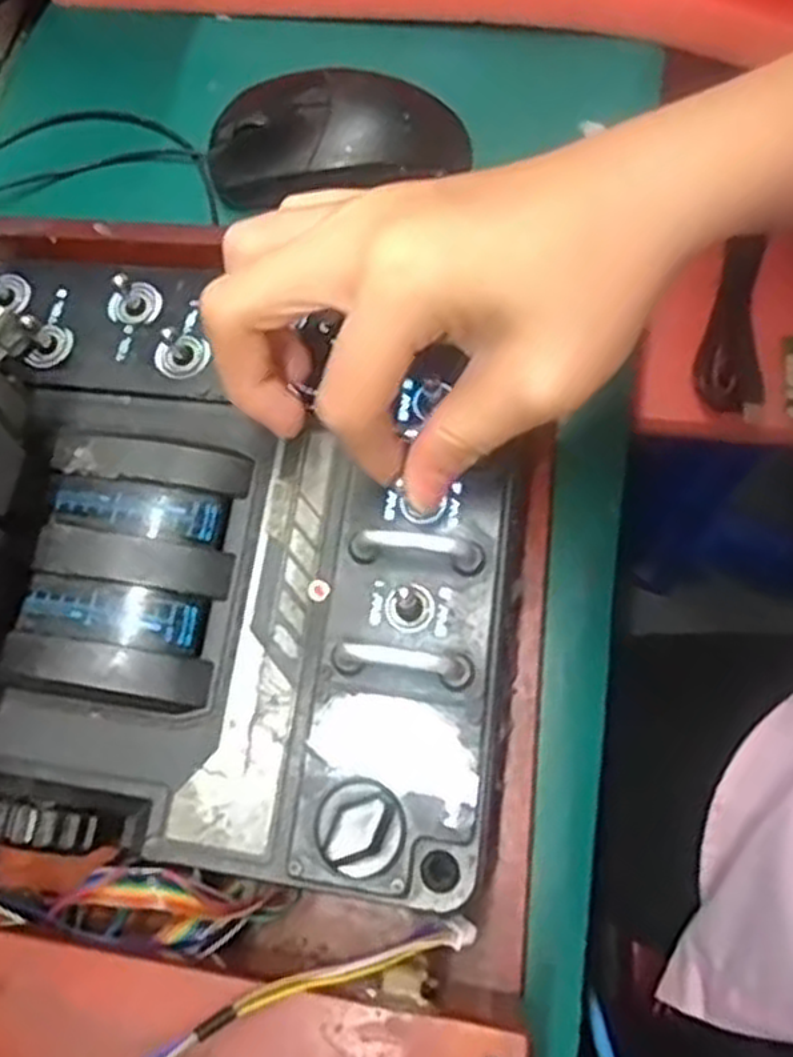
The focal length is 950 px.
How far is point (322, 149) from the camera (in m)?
0.397
